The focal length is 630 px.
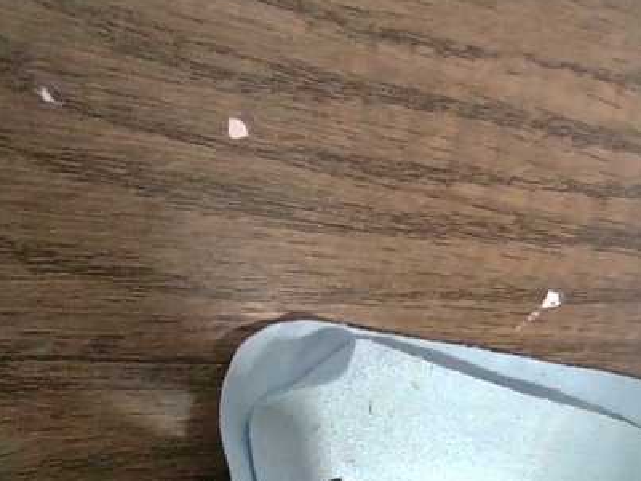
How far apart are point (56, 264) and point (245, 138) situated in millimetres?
30

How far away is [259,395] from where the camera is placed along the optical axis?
92mm

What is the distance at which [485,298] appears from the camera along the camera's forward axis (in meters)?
0.11

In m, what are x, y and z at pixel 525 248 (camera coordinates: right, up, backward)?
(0.036, -0.002, -0.113)

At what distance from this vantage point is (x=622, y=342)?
0.13 meters

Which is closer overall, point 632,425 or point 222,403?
point 222,403

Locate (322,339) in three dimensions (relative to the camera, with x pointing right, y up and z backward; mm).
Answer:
(0, -15, -96)

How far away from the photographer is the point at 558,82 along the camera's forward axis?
110 mm

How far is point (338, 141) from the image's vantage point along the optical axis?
0.304 feet

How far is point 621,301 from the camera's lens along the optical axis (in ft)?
0.42

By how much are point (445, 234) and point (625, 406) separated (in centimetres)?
6.2

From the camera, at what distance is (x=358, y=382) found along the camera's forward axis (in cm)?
9.9

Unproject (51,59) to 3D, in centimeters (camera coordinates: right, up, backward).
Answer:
(-3.2, 2.1, -7.3)

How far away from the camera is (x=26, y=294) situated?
7.6 centimetres

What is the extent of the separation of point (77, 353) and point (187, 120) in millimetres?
34

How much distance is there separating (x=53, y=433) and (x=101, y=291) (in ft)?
0.07

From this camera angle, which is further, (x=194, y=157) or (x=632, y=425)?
(x=632, y=425)

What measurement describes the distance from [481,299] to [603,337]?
0.03 metres

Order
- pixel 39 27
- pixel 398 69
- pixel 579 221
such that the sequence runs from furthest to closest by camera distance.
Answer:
pixel 579 221 > pixel 398 69 > pixel 39 27

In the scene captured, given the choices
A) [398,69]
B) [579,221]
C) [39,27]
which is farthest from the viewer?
[579,221]

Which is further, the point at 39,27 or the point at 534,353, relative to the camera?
the point at 534,353

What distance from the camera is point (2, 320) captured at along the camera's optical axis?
0.245 feet

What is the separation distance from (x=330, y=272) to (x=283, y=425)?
2.5cm
